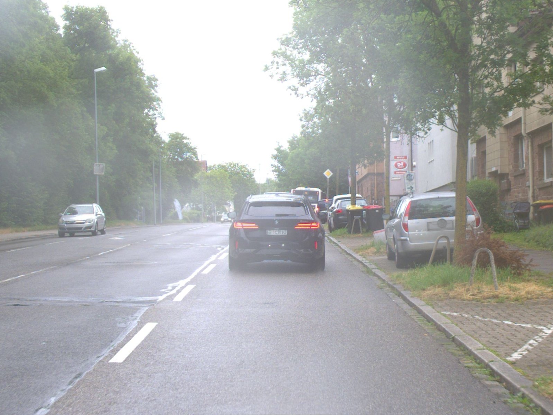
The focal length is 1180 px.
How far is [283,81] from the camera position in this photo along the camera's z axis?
48.1 metres

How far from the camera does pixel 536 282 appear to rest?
17.7 meters

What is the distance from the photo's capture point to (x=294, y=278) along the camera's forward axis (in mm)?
21906

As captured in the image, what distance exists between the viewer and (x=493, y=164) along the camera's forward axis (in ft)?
150

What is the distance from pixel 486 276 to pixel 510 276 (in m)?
0.40

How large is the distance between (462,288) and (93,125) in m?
60.9

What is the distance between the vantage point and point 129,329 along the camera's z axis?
12762 millimetres

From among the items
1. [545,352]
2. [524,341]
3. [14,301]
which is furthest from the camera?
[14,301]

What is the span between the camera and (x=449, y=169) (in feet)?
186

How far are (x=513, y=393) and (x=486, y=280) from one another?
816cm

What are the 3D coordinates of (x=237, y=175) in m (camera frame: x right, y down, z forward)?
(-0.72, -0.60, 22.21)

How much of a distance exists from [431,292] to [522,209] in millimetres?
19949

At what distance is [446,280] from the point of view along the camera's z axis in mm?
17273

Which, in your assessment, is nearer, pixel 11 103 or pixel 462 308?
pixel 462 308

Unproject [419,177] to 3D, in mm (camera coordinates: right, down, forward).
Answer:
(8748, -1829, 72304)

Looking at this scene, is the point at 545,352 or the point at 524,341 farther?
the point at 524,341

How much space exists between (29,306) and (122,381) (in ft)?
20.5

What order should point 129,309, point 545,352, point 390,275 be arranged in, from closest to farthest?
point 545,352 < point 129,309 < point 390,275

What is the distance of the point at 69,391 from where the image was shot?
29.9 feet

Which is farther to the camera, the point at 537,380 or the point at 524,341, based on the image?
the point at 524,341

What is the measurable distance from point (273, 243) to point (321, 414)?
1384 centimetres

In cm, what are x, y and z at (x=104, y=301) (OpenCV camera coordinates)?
(-240, 130, 1659)

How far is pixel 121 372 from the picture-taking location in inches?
392
